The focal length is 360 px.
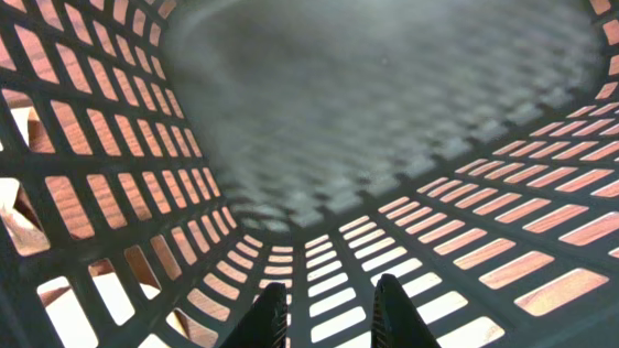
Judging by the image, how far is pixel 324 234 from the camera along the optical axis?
0.995ft

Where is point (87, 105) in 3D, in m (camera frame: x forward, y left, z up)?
(0.168, 0.105, 0.033)

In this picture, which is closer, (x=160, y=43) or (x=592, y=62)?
(x=160, y=43)

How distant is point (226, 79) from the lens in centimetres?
30.6

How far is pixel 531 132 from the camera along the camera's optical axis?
12.31 inches

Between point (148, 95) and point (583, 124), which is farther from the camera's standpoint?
point (583, 124)

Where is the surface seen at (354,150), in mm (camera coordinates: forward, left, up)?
(312, -39, 21)

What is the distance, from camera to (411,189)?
312 millimetres

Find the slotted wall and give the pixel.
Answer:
(85, 141)

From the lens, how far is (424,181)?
313 mm

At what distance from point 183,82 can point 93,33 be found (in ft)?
0.336

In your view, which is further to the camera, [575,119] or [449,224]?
[575,119]

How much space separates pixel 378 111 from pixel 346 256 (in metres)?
0.135

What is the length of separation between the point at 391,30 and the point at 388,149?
0.344ft

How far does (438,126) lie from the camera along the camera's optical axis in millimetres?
316

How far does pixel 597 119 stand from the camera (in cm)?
27.3

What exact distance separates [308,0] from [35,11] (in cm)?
21.0

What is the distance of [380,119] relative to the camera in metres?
0.313
